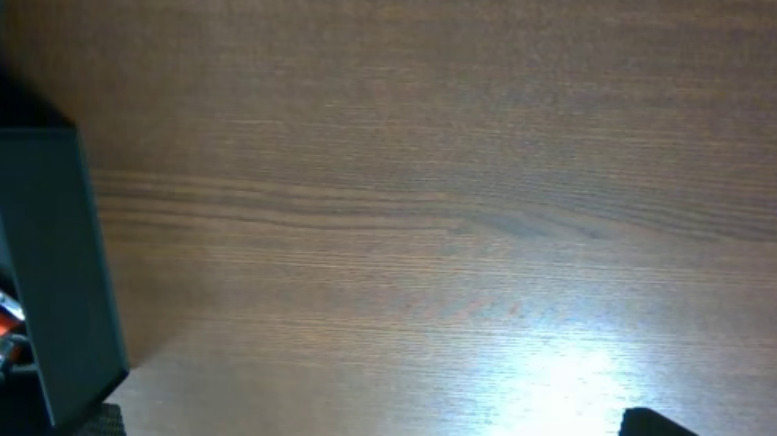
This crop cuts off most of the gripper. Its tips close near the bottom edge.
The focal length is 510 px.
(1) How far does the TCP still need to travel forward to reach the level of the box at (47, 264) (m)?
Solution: 0.194
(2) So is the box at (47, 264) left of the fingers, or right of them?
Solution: left
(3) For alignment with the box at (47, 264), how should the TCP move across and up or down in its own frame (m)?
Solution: 0.193 left, 0.063 down
